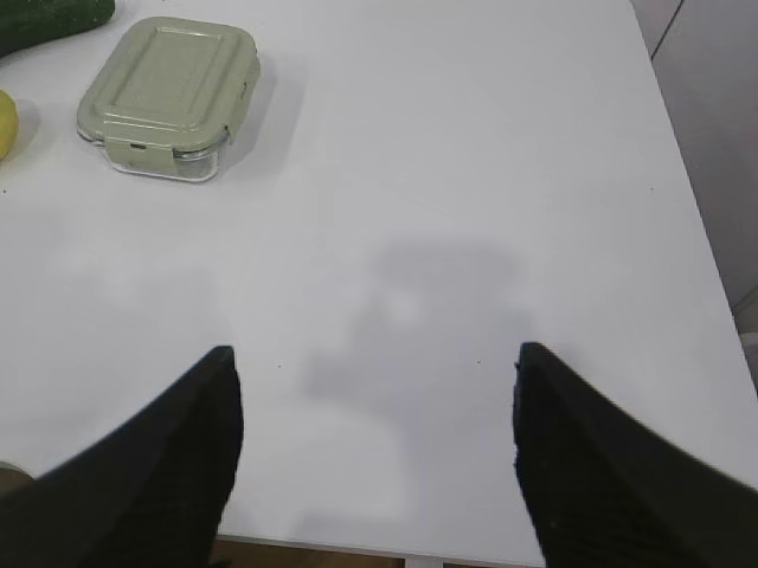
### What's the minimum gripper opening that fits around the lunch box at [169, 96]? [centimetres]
10.7 cm

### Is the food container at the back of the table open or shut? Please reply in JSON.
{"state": "shut"}

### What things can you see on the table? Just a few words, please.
A lidded container, a dark green object, a yellow object

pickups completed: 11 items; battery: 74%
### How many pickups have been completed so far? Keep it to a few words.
11 items

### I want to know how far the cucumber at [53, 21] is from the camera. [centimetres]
50.8 cm

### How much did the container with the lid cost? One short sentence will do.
I can't tell its price from a photo.

